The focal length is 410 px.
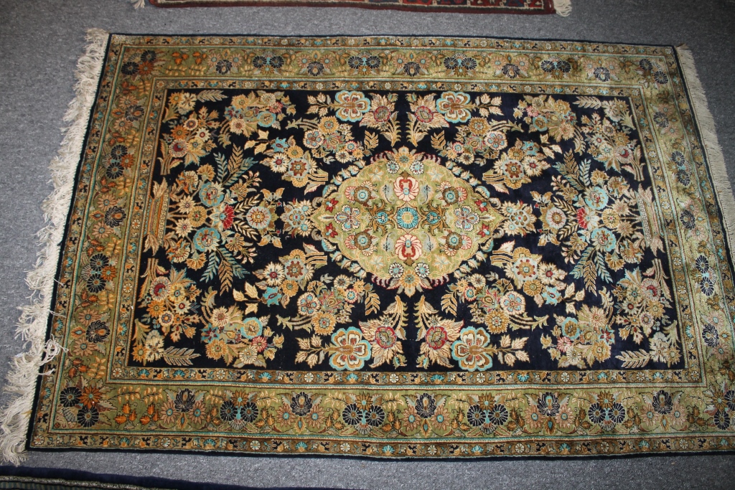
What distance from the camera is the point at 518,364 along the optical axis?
1.22 meters

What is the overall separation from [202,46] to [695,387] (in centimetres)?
193

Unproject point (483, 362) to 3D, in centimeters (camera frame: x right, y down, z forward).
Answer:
(34, 35, 122)

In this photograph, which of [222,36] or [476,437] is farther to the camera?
[222,36]

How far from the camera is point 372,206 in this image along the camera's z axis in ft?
4.37

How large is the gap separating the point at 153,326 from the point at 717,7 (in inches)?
92.3

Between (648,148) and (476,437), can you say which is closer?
(476,437)

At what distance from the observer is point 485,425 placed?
1.18 meters

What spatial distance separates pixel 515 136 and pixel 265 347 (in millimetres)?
1063

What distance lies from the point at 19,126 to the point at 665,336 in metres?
2.19

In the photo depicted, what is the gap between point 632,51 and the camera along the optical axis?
4.94 feet

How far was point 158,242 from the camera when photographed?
4.21 ft

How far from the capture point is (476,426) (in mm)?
1182

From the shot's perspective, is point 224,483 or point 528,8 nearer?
point 224,483

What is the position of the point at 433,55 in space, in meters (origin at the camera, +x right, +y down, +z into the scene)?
(0.23, -0.67, 1.46)

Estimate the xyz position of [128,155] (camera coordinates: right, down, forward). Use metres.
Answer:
(-0.78, -0.29, 1.35)

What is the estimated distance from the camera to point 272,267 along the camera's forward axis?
1.27 metres

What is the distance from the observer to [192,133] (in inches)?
54.3

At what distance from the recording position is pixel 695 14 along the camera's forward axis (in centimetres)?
160

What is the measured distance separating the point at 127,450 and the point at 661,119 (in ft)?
6.55

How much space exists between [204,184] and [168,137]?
0.22 m
